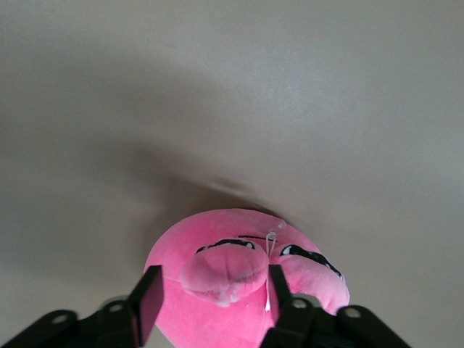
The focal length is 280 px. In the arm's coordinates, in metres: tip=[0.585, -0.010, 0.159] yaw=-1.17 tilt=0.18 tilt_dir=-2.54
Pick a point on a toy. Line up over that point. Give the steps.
Toy: pixel (214, 255)
Spot straight below the gripper: (215, 277)
Offset right in the picture ≈ 0.000 m
Offset up in the picture ≈ 0.009 m
Picture right, in the arm's axes = (cos(yaw), sin(yaw)) = (cos(-1.17), sin(-1.17)) = (0.390, -0.921)
Picture up, in the arm's axes = (-sin(yaw), cos(yaw)) = (0.921, 0.390)
Move = offset right * picture right + offset up * picture up = 0.000 * (0.390, -0.921) + 0.009 * (0.921, 0.390) = (0.008, 0.004) m
New position = tip + move = (0.585, -0.010) + (0.008, 0.004) = (0.593, -0.006) m
Distance to move = sqrt(0.008^2 + 0.004^2) = 0.009 m
Already lined up (within 0.02 m)? 0.009 < 0.02, so yes
